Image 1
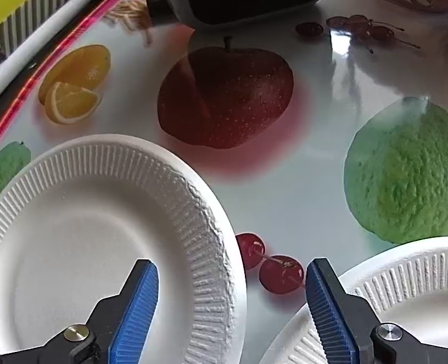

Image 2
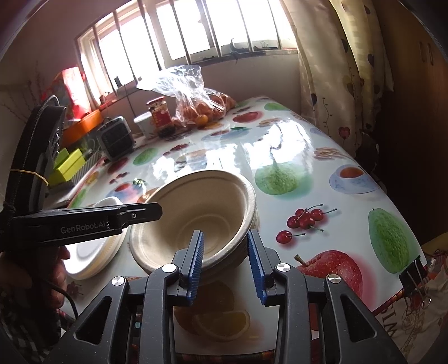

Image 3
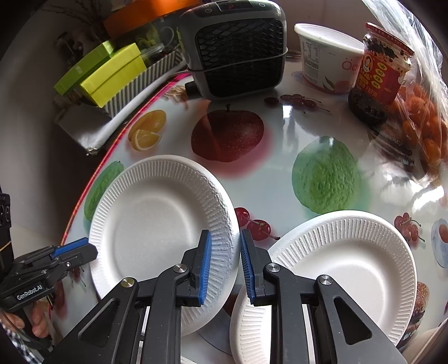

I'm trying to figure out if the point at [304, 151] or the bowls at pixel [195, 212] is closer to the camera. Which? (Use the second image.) The nearer one is the bowls at pixel [195, 212].
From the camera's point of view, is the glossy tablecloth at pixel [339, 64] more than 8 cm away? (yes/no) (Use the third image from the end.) yes
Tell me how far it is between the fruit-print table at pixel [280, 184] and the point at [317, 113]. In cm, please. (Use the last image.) Just about 11.4 cm.
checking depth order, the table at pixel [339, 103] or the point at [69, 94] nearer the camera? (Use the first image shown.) the table at pixel [339, 103]
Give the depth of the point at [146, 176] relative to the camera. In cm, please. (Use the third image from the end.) 16.3 cm or so.
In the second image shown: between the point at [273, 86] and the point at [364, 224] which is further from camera Looks like the point at [273, 86].
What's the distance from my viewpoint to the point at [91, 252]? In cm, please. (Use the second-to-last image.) Estimated at 22.0 cm.
